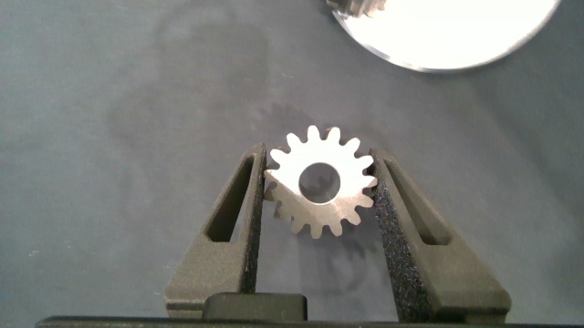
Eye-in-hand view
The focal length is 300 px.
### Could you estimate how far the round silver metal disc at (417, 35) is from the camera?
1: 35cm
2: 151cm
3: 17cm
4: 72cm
3: 17cm

